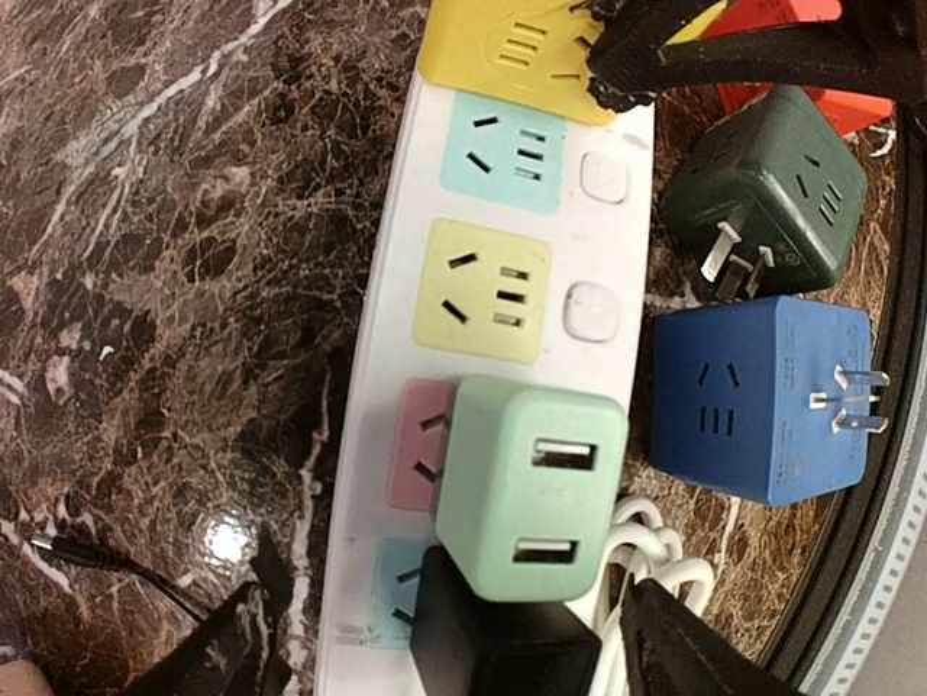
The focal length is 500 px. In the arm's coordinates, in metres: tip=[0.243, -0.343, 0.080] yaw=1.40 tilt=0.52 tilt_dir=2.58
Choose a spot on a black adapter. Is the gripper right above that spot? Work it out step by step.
Black adapter: at (478, 645)
Where the gripper would land: (462, 613)
Gap right in the picture ≈ 0.000 m
Gap up in the picture ≈ 0.001 m
Picture right, in the arm's axes = (cos(yaw), sin(yaw)) = (cos(1.40), sin(1.40)) = (0.170, 0.985)
Picture up, in the arm's axes = (-sin(yaw), cos(yaw)) = (-0.985, 0.170)
Move = gap right × picture right + gap up × picture up = 0.000 × (0.170, 0.985) + 0.001 × (-0.985, 0.170) = (-0.001, 0.000) m
Goal = tip + move = (0.243, -0.343) + (-0.001, 0.000) = (0.242, -0.343) m
Length of the move = √((-0.001)² + 0.000²) = 0.001 m
Lined up (within 0.02 m)? 0.001 < 0.02, so yes
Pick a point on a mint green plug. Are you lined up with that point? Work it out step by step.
Mint green plug: at (536, 453)
Where the gripper would land: (462, 613)
Gap right in the picture ≈ 0.011 m
Gap up in the picture ≈ 0.036 m
Picture right, in the arm's axes = (cos(yaw), sin(yaw)) = (cos(1.40), sin(1.40)) = (0.170, 0.985)
Picture up, in the arm's axes = (-sin(yaw), cos(yaw)) = (-0.985, 0.170)
Move = gap right × picture right + gap up × picture up = 0.011 × (0.170, 0.985) + 0.036 × (-0.985, 0.170) = (-0.034, 0.017) m
Goal = tip + move = (0.243, -0.343) + (-0.034, 0.017) = (0.209, -0.326) m
Length of the move = √((-0.034)² + 0.017²) = 0.038 m
Lined up (within 0.02 m)? 0.038 ≥ 0.02, so no
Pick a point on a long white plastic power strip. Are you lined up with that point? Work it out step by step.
Long white plastic power strip: at (597, 235)
Where the gripper would land: (462, 613)
Gap right in the picture ≈ 0.047 m
Gap up in the picture ≈ 0.088 m
Picture right, in the arm's axes = (cos(yaw), sin(yaw)) = (cos(1.40), sin(1.40)) = (0.170, 0.985)
Picture up, in the arm's axes = (-sin(yaw), cos(yaw)) = (-0.985, 0.170)
Move = gap right × picture right + gap up × picture up = 0.047 × (0.170, 0.985) + 0.088 × (-0.985, 0.170) = (-0.079, 0.061) m
Goal = tip + move = (0.243, -0.343) + (-0.079, 0.061) = (0.164, -0.282) m
Length of the move = √((-0.079)² + 0.061²) = 0.100 m
Lined up (within 0.02 m)? 0.100 ≥ 0.02, so no
